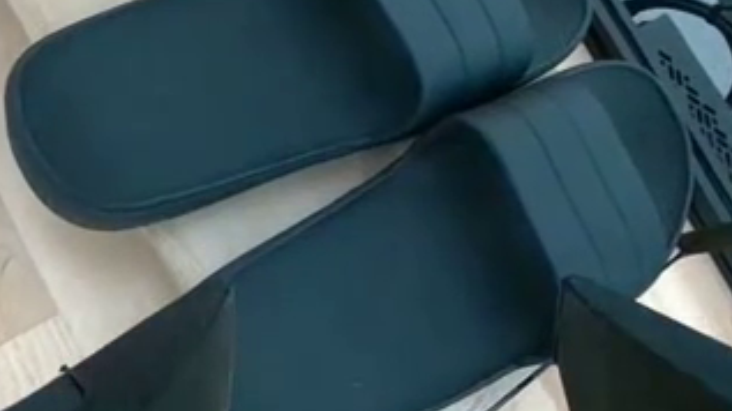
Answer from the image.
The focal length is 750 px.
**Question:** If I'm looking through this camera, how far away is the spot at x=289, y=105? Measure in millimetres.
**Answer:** I'd estimate 278 millimetres.

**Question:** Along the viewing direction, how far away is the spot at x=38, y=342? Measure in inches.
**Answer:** Roughly 11.6 inches from the viewpoint.

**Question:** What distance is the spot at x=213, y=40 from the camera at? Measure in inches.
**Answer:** It's about 10.8 inches away.

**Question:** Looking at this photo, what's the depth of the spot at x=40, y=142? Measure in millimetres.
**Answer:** The camera is 244 millimetres from the spot at x=40, y=142.

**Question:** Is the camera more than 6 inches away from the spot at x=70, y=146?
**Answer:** yes

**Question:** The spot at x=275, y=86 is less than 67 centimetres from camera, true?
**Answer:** yes

